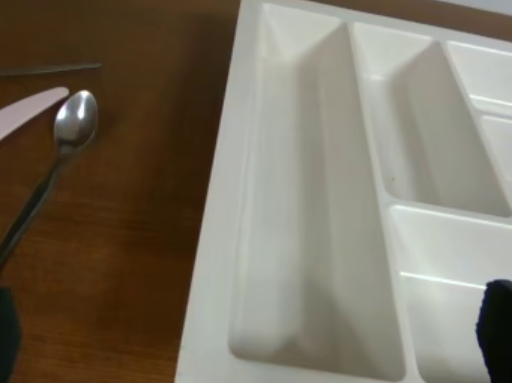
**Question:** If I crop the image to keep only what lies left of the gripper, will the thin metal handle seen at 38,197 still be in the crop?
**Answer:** yes

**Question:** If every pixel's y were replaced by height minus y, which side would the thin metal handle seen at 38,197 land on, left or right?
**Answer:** left

